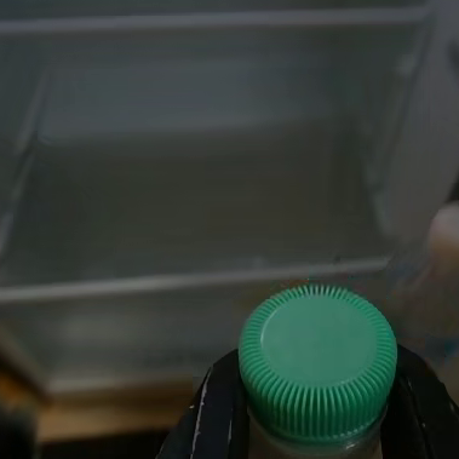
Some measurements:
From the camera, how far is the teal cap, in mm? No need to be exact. approx. 84 millimetres
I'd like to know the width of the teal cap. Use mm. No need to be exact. approx. 27 millimetres
